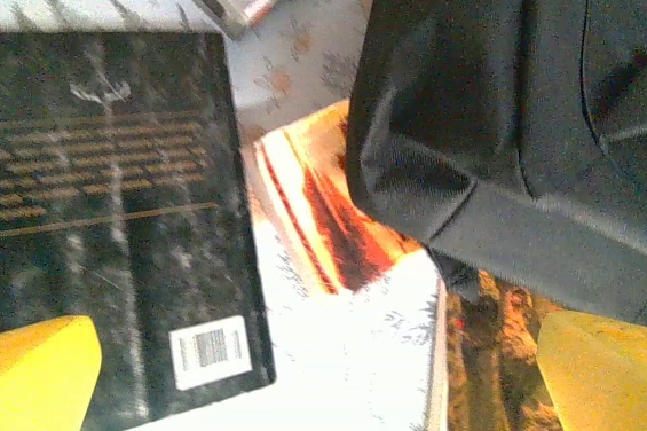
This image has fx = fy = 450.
Which way across the photo must the black backpack at (513, 78) be dragged so that it reaches the orange book at (324, 221)? Answer right or left. Answer: Left.
What direction should the gripper shift laterally to get farther from the black book at (89, 227)? Answer: Right.
For the orange book at (324, 221) to reach the black backpack at (513, 78), which depth direction relative to the camera is needed: farther or closer? Answer: Closer.
is the black backpack at (513, 78) down or up from the black book at (89, 227) in the photo? one word answer Answer: Up.
Vertical direction only, in the image: which way is the orange book at (324, 221) from the black backpack at (513, 78), up or down? Answer: Down.
